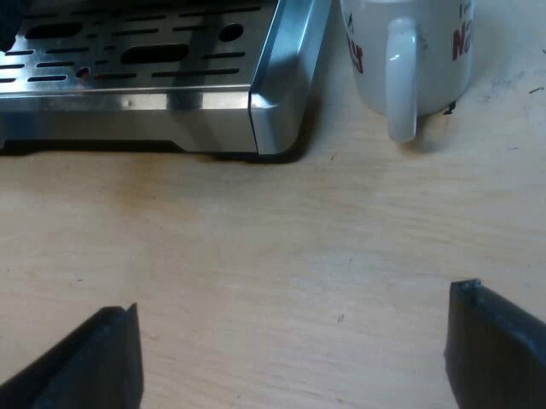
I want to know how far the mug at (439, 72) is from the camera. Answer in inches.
Approximately 12.9 inches
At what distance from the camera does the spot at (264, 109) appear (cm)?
Approximately 33.1 centimetres
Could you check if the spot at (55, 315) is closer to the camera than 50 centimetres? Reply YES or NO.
YES
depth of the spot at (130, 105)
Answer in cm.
Approximately 36.3 centimetres
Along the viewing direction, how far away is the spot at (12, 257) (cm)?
Approximately 38.5 centimetres
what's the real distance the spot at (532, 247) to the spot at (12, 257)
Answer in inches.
Approximately 13.7 inches
